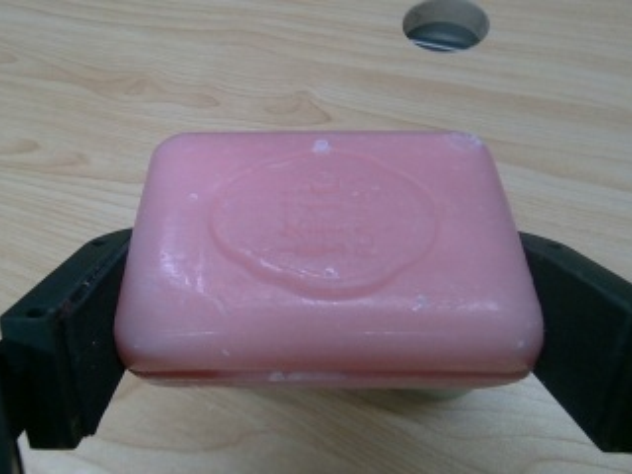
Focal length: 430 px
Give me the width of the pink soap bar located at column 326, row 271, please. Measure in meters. 0.051m wide.
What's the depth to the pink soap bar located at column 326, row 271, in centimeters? It's about 7.6cm away.
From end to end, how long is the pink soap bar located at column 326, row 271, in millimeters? Best guess, 74mm.
